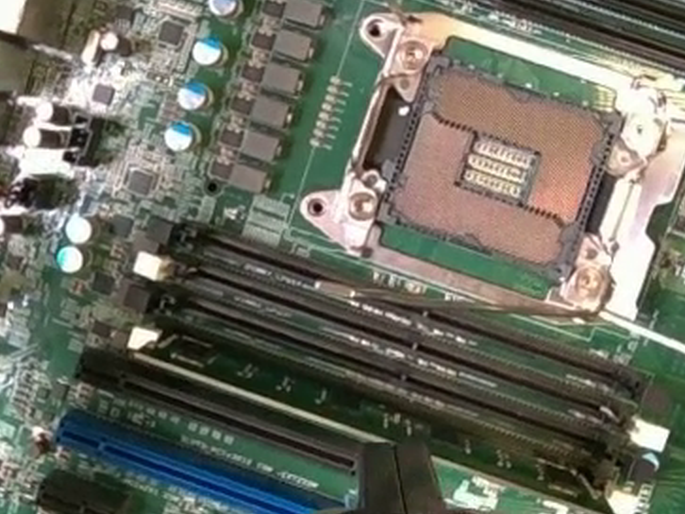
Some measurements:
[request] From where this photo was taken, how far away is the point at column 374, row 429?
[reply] 20.3 cm
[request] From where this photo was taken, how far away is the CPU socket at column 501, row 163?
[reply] 22.0 cm
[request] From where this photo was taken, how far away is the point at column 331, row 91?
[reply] 22.0 cm
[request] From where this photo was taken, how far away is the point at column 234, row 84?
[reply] 22.2 cm
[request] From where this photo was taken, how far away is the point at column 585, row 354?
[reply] 22.4 cm
